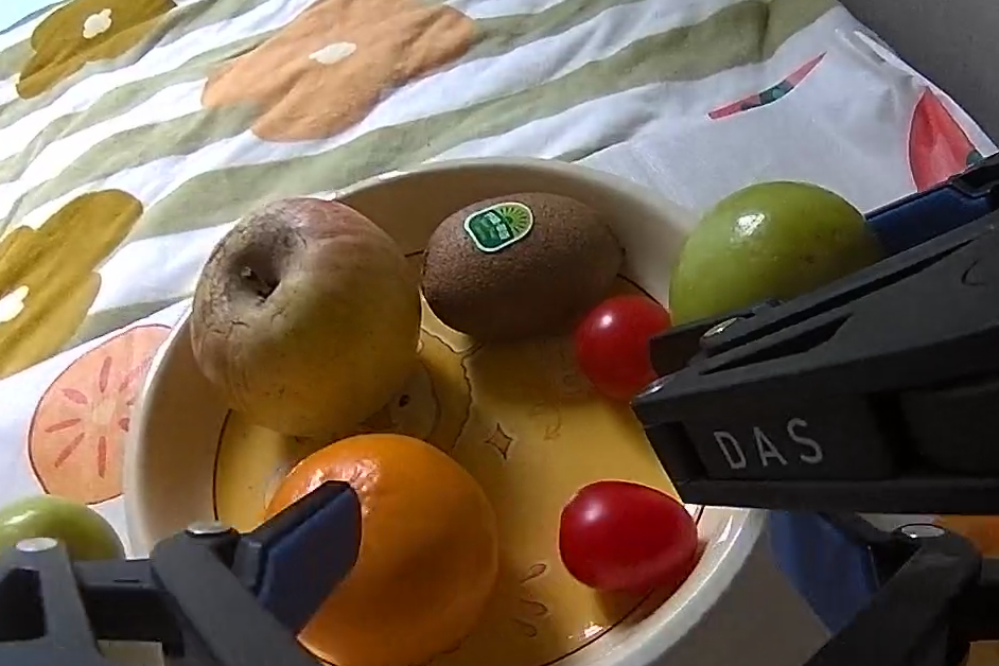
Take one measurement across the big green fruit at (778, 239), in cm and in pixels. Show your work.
True size: about 4.8 cm
Endpoints: (671, 274), (862, 213)
Size in pixels = sqrt((862 - 671)^2 + (274 - 213)^2) = 201 px
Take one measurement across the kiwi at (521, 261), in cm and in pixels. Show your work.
True size: about 4.7 cm
Endpoints: (508, 194), (536, 338)
Size in pixels = sqrt((536 - 508)^2 + (338 - 194)^2) = 147 px
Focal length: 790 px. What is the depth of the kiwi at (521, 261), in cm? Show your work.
Depth = focal length * true size / size in pixels = 790 * 4.7 / 147 = 25.3 cm
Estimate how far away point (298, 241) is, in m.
0.217
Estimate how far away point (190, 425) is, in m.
0.240
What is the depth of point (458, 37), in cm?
76.3
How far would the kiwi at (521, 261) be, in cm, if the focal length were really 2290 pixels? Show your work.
Depth = focal length * true size / size in pixels = 2290 * 4.7 / 147 = 73.2 cm
